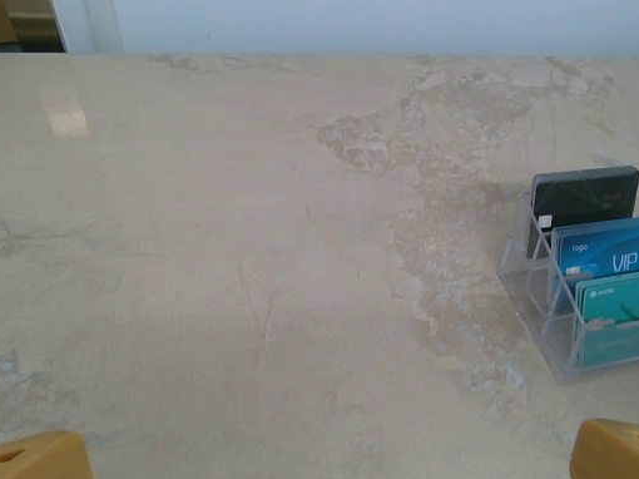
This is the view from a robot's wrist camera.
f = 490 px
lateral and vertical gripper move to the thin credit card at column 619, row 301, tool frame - right by 19 centimetres, then down by 9 centimetres
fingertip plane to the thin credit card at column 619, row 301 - 21 centimetres
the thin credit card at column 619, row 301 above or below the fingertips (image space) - above
